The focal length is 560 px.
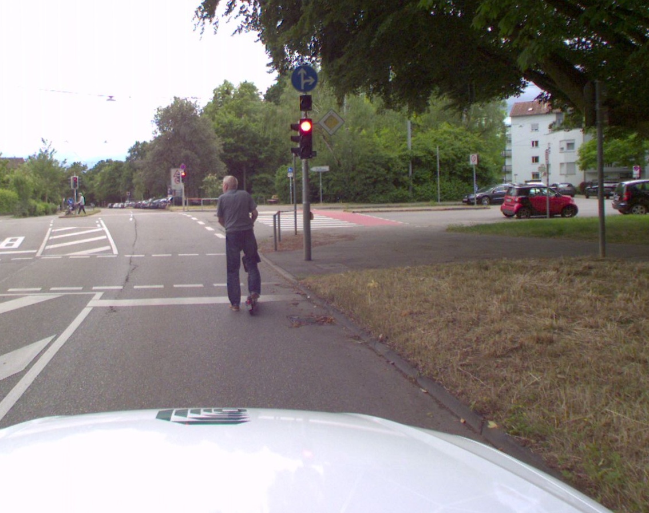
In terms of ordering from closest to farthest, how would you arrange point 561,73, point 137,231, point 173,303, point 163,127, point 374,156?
point 173,303
point 561,73
point 137,231
point 374,156
point 163,127

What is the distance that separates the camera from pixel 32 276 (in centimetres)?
989

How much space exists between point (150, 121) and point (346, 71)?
41.5 metres

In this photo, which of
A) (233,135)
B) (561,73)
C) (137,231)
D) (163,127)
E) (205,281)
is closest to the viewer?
(205,281)

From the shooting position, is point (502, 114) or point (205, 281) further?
point (502, 114)

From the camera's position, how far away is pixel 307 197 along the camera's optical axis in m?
44.9

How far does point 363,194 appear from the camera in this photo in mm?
44057

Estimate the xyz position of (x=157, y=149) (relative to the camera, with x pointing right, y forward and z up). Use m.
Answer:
(-15.70, 49.40, 9.76)

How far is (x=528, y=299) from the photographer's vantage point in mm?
6619

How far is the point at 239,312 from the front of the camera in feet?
24.5

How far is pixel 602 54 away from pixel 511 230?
18.0 feet

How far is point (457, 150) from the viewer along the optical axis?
4588 cm

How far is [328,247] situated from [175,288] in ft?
22.2

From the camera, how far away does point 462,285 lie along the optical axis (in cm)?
755

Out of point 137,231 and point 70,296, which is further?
point 137,231

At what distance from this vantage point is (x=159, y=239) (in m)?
17.9

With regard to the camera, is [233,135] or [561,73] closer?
[561,73]

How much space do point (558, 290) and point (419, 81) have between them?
1087 centimetres

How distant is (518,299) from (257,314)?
116 inches

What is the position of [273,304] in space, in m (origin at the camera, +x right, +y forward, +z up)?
(-0.79, 8.00, -0.67)

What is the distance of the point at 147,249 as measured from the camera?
1482cm

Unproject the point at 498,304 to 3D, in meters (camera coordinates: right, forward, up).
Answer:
(1.68, 6.39, -0.46)

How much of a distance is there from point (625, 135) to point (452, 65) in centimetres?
565
